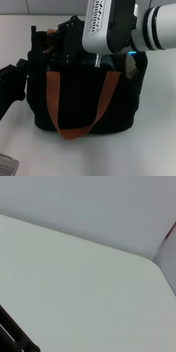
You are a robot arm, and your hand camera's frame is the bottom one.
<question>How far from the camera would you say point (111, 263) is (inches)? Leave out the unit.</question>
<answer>28.4</answer>
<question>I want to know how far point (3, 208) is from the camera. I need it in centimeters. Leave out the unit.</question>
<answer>68.8</answer>
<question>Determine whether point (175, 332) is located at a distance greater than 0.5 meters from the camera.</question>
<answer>yes</answer>
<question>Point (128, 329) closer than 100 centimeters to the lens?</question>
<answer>yes</answer>
